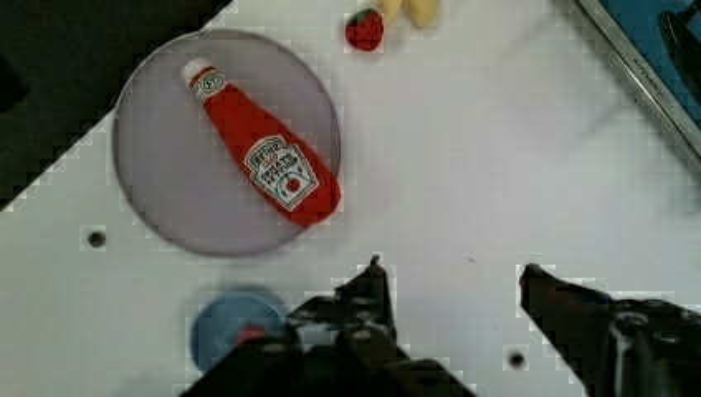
ketchup position in the image = column 265, row 153
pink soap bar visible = no
blue bowl pixel = column 233, row 330
plate in frame = yes
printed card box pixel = not in the image
